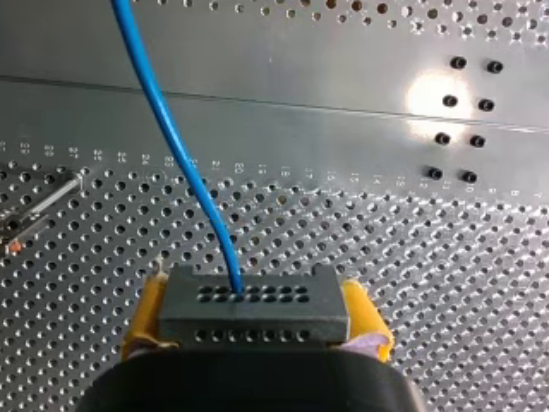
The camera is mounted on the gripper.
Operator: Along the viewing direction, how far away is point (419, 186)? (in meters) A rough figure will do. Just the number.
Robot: 0.46
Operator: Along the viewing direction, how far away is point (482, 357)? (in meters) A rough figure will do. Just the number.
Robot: 0.51
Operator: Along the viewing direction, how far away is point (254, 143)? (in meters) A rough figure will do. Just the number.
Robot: 0.44
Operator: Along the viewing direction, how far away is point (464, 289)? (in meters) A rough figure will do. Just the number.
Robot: 0.49
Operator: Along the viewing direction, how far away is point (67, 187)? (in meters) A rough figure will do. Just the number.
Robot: 0.41
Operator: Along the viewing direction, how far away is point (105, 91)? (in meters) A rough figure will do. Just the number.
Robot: 0.42
